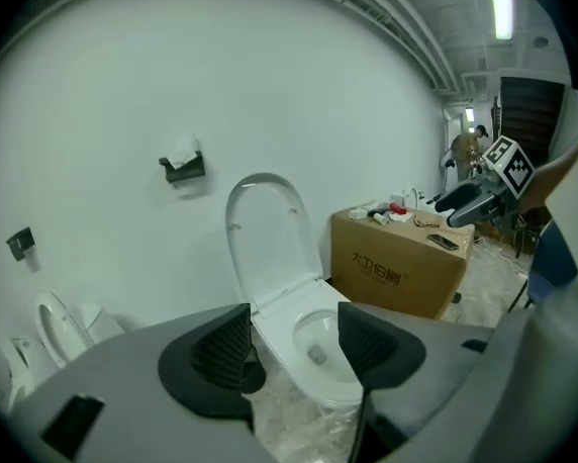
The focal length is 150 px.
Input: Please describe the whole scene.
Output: A white toilet with a raised lid stands against a pale wall, with another white toilet off to the left and dark holders fixed to the wall. To the right is a big brown cardboard box with Chinese writing on it and various small items on top. Farther right, another gripper with a black-and-white square marker is visible, and the room behind has exposed pipes and a bright ceiling light.
Input: Find the distance between the spot at (x=307, y=274) and the spot at (x=386, y=262). Use meters. Tell me briefly.
Output: My estimate is 0.438 metres.
Input: Range to the bowl at (x=316, y=346) (meters)? Tell me briefly.
Output: Approximately 0.673 metres.
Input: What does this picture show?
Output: A wide-angle view from a gripper facing a white toilet with its lid up, with a large cardboard box beside it and a pale wall behind.
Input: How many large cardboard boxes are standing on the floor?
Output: One
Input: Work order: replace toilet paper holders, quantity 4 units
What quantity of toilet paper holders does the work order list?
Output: 4 units
Input: I'd like to know the distance between the bowl at (x=316, y=346) and the spot at (x=229, y=195). Use meters. Tell me briefly.
Output: Estimated: 0.814 metres.
